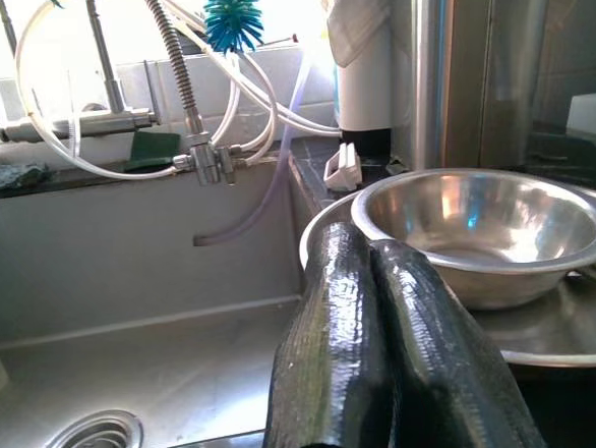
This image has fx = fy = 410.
the depth at point (75, 330), in centimeters?
=> Approx. 60.4 centimeters
how far away is point (141, 281) from the camera in this shot
Measure in centimeters.
=> Approx. 58.8 centimeters
Could you estimate how far point (388, 267) is from the camera, in centimeters?
=> Approx. 7.8 centimeters
